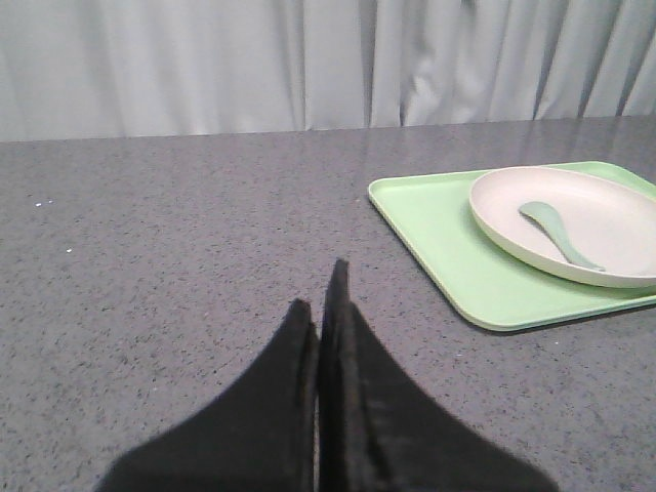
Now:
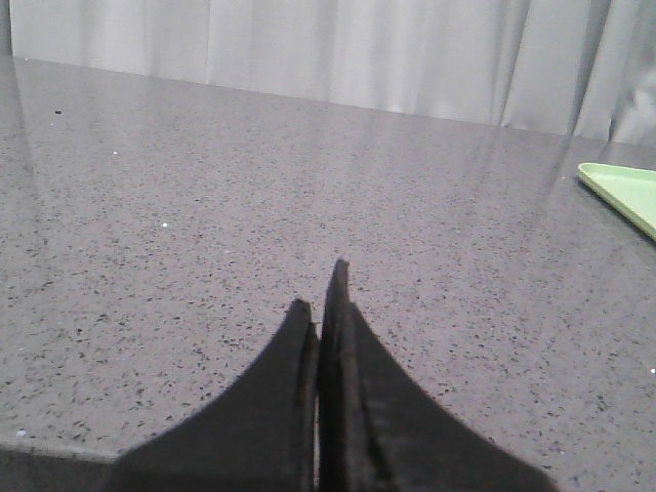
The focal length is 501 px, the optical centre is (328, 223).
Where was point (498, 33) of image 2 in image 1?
[282, 44]
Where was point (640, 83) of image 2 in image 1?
[417, 70]
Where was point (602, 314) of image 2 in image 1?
hidden
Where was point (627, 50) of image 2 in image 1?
[401, 44]
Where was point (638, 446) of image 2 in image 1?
out of view
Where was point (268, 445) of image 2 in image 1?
on the gripper
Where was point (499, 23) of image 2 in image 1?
[280, 34]
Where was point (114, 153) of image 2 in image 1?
out of view
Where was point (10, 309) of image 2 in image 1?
out of view
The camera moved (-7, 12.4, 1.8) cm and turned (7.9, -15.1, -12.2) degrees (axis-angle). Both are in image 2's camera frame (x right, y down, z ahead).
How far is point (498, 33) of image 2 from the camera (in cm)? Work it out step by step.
In image 1: (282, 44)
Lens distortion: small
With the camera's turn undone = (282, 44) rotated by (-7.9, 15.1, 12.2) degrees = (445, 124)
Disparity in y = 124 - 33 = 91 px
Pixels from centre = 124 - 223 = -99 px
Depth = (focal length * move down - pixels from centre * move ahead) / disparity = (501 * 12.4 - (-99) * 1.8) / 91 = (6212.4 - (-178.2)) / 91 = 6390.6 / 91 = 70.2 cm
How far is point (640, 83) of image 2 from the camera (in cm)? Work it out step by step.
In image 1: (417, 70)
Lens distortion: small
With the camera's turn undone = (417, 70) rotated by (-7.9, 15.1, 12.2) degrees = (584, 170)
Disparity in y = 170 - 83 = 87 px
Pixels from centre = 170 - 223 = -53 px
Depth = (focal length * move down - pixels from centre * move ahead) / disparity = (501 * 12.4 - (-53) * 1.8) / 87 = (6212.4 - (-95.4)) / 87 = 6307.8 / 87 = 72.5 cm
